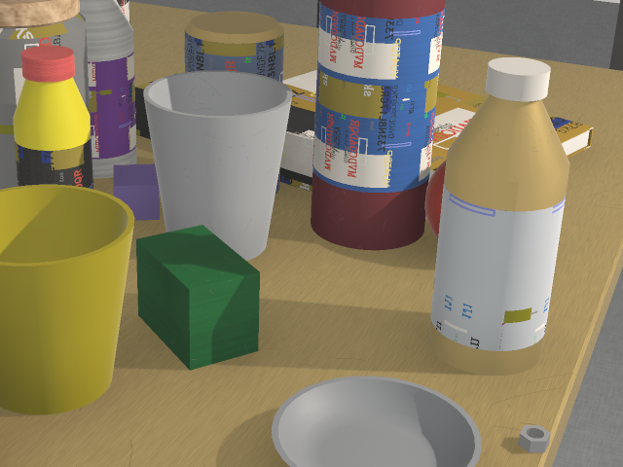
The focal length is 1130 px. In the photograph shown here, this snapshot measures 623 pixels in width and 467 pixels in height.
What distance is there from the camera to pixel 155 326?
2.011 ft

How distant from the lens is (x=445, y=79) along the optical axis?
1052 millimetres

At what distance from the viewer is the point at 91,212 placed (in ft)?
1.871

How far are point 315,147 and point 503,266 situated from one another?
0.641 feet

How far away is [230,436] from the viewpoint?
533 mm

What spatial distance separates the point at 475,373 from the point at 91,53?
354 mm

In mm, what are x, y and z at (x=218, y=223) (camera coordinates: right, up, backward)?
(-56, 6, -675)

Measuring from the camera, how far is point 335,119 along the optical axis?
69.2cm

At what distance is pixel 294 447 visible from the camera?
513 mm

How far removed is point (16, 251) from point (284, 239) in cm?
20.4

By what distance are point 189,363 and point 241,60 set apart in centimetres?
22.7

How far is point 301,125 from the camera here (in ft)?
2.646

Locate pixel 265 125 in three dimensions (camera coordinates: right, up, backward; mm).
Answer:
(-27, 62, -652)

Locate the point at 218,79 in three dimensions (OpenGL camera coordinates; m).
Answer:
(-0.059, 0.098, -0.716)

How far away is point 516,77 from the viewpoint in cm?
53.8

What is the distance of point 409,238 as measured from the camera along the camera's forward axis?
0.727 meters
